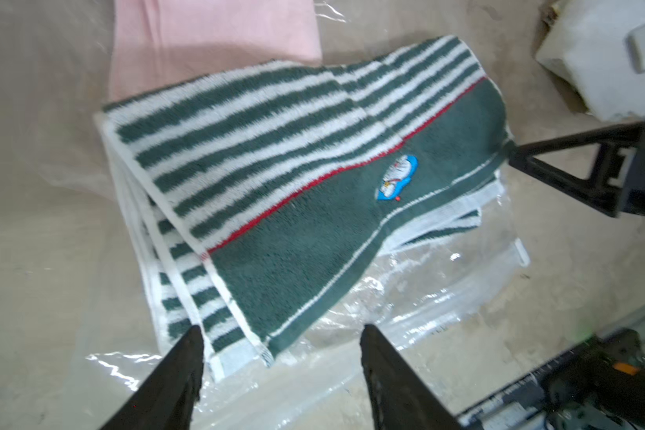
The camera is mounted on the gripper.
[INFO] the bagged pink towel at (258, 8) lateral offset: 23 millimetres left.
[INFO] the striped towel at (287, 170) observed depth: 179 millimetres.
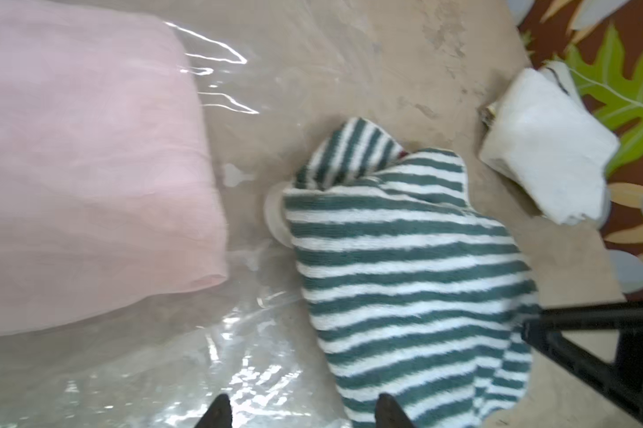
[INFO] the striped towel at (419, 291) lateral offset: 76 millimetres right.
[INFO] the striped towel at (419, 291) observed depth: 204 millimetres.
